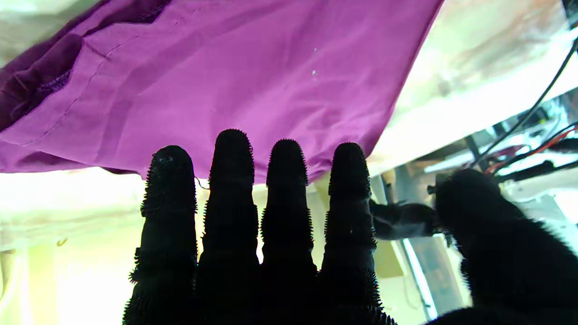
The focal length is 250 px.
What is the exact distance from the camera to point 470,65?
308mm

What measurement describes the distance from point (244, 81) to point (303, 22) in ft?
0.212

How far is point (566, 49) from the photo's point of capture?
0.353 metres

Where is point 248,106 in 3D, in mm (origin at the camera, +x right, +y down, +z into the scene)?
(-38, -52, 240)

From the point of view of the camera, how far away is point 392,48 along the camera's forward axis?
0.224m

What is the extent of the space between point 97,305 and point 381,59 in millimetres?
680

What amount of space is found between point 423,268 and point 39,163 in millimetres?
1726

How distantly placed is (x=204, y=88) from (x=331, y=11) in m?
0.106

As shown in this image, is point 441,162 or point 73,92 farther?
point 441,162

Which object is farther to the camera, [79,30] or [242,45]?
[242,45]

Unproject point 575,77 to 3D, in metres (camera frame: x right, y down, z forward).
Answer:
(0.591, -0.176, 0.516)

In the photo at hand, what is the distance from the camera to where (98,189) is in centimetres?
31.8

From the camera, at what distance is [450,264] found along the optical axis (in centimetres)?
166.0

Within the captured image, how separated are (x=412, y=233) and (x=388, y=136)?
0.194 metres

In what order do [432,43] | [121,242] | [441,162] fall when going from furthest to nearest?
[441,162] → [121,242] → [432,43]

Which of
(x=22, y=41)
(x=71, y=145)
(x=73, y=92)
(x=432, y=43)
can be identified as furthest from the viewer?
(x=432, y=43)

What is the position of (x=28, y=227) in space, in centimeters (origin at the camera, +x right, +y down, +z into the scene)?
(-39.1, 9.7, 37.0)

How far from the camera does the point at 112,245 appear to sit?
566mm

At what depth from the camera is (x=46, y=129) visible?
0.523ft

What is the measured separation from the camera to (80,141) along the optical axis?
185 mm

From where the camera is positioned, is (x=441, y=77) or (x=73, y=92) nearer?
(x=73, y=92)

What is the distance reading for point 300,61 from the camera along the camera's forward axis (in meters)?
0.201

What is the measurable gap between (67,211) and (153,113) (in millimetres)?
279
